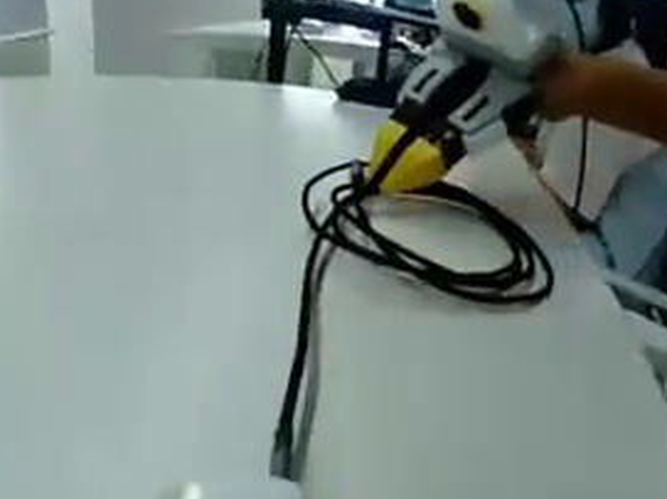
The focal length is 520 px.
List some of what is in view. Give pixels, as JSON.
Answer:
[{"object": "loose coil", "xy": [434, 247]}, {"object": "black cable", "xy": [301, 347]}]

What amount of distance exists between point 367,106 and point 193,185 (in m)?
0.41

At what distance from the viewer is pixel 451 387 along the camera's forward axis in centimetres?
20.9

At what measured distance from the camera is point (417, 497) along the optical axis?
0.513ft

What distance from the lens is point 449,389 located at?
0.21m

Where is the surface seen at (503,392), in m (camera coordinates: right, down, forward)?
(0.076, 0.058, 0.212)

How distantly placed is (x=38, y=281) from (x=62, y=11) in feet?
14.44

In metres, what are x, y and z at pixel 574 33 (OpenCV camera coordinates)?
(0.185, -0.160, 0.329)

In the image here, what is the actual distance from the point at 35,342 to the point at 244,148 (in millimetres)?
307

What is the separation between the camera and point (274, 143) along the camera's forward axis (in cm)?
48.4

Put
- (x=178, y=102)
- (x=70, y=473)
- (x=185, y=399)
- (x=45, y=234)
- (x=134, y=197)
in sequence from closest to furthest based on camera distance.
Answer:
(x=70, y=473) → (x=185, y=399) → (x=45, y=234) → (x=134, y=197) → (x=178, y=102)

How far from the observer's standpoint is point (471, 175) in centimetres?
48.5

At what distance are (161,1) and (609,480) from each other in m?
5.15

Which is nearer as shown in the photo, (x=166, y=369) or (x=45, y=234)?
(x=166, y=369)

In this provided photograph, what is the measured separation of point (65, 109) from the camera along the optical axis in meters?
0.57

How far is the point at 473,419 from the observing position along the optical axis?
19.4cm

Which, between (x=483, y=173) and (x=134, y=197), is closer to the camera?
(x=134, y=197)

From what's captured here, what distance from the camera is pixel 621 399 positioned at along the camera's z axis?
0.22 metres
